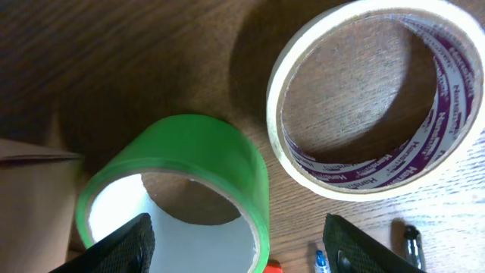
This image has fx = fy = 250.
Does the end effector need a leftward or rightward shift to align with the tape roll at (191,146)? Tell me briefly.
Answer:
Looks like left.
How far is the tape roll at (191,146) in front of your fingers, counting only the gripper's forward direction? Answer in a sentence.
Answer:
It's 0.023 m.
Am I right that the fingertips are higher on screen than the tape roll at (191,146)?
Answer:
No.
